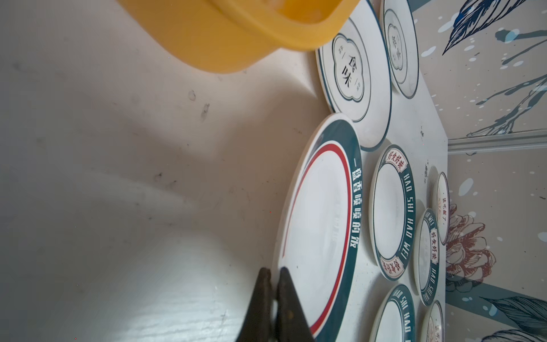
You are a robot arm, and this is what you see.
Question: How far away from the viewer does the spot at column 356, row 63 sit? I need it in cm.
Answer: about 24.4 centimetres

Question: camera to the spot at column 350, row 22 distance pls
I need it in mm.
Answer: about 235 millimetres

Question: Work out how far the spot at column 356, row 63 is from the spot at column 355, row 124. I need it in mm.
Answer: about 75 millimetres

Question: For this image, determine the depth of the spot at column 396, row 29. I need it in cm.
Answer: about 34.9 centimetres

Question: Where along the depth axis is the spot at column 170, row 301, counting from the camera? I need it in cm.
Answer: about 10.2 centimetres

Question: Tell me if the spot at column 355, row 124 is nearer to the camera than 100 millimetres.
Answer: no

